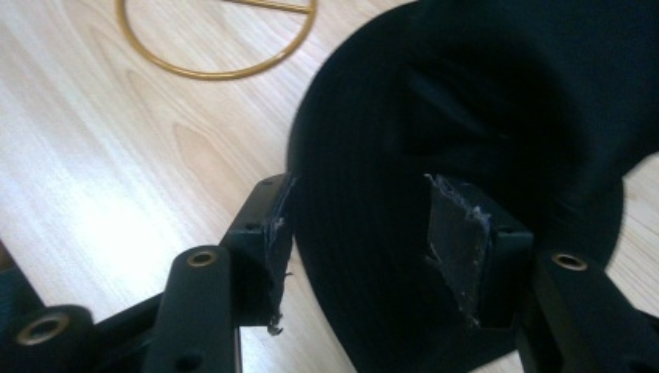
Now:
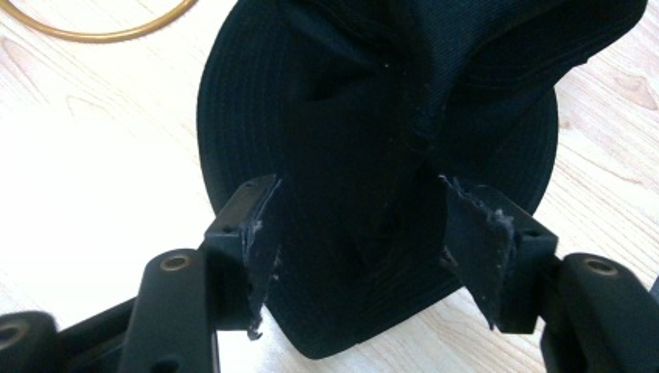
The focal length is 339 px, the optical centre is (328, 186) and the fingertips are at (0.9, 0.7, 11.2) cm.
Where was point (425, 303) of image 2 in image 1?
[492, 357]
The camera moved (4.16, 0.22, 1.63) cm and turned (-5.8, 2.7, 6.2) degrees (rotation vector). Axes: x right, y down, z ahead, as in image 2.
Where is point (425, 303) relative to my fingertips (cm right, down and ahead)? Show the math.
In image 1: (492, 357)
Lens distortion: small
With the camera's turn undone = (492, 357) rotated by (5.8, -2.7, -6.2) degrees = (481, 296)
Disparity in x = 481 - 425 = 56 px
Pixels from centre = 481 - 328 = 153 px
Depth = (focal length · move right - pixels from centre · move ahead) / disparity = (339 · 4.16 - 153 · 1.63) / 56 = (1410.24 - 249.39) / 56 = 1160.85 / 56 = 20.7 cm
Right of the camera = (x - centre x) · depth / focal length = (425 - 328) · 20.7 / 339 = 5.9 cm
Down from the camera = (y - centre y) · depth / focal length = (303 - 186) · 20.7 / 339 = 7.1 cm
Offset = (right, down, depth) - fingertips = (5.9, 7.1, 20.7) - (0.9, 0.7, 11.2) = (5.0, 6.4, 9.5) cm
Is that point where the fingertips would close? no
